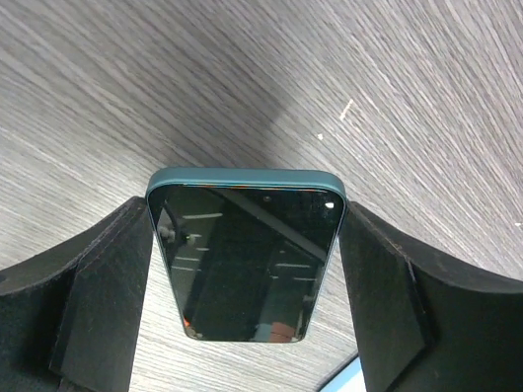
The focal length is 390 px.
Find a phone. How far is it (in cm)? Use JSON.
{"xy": [247, 235], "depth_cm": 14.2}
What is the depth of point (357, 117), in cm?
19.0
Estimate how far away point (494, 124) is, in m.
0.22
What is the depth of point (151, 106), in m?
0.16
